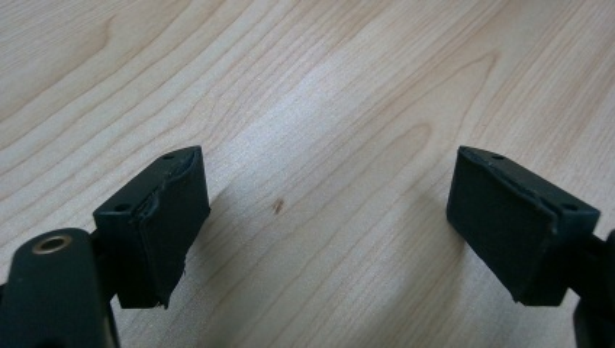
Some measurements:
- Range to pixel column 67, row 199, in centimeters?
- Its depth is about 10.3 cm.
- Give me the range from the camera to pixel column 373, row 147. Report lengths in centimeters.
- Looks like 11.2 cm.
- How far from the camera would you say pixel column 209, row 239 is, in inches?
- It's 3.9 in away.
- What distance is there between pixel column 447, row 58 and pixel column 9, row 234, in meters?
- Looks like 0.168 m.
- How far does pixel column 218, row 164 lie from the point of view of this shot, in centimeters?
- Roughly 10.8 cm from the viewpoint.
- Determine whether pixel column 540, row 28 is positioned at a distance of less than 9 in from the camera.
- yes
